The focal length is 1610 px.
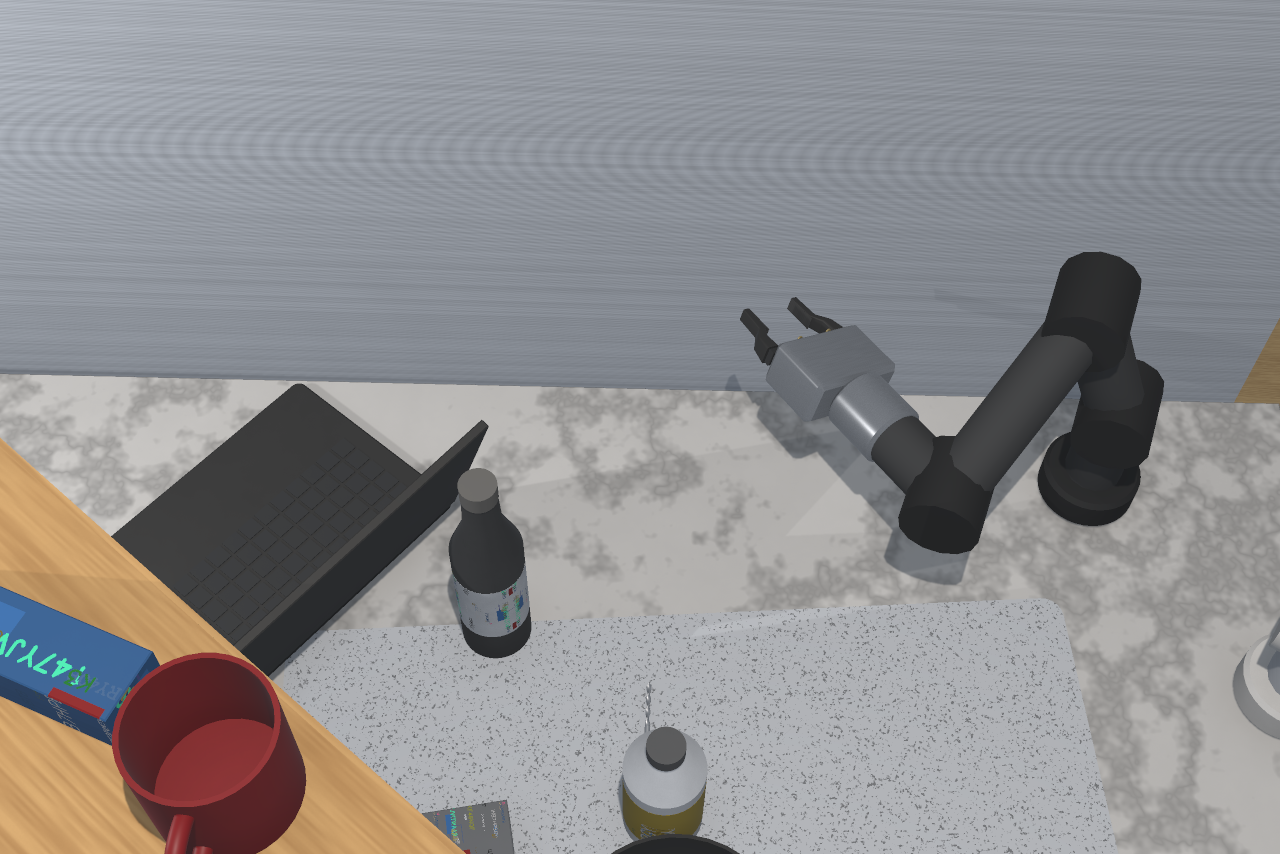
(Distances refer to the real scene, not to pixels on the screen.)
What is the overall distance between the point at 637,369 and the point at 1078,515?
47.6cm

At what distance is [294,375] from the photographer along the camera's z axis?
5.546 feet

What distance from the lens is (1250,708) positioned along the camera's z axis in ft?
4.408

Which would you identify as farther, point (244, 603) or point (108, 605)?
point (244, 603)

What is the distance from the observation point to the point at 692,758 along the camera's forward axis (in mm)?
1210

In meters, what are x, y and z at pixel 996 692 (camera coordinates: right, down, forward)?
(0.304, 0.226, 1.368)

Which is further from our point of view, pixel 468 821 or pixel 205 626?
pixel 468 821

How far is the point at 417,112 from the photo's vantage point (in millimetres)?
1372

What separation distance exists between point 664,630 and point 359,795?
581 millimetres

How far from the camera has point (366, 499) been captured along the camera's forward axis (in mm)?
1457

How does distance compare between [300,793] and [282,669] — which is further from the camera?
[282,669]

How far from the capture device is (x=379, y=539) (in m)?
1.292

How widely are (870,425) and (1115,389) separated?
20.4 centimetres

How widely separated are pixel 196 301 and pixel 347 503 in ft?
0.965

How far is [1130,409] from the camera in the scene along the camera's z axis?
1349 mm

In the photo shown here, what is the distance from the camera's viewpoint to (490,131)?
1.389 m

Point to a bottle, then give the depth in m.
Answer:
(489, 570), 1.262 m

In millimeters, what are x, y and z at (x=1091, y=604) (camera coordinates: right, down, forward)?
(398, 157, 1417)
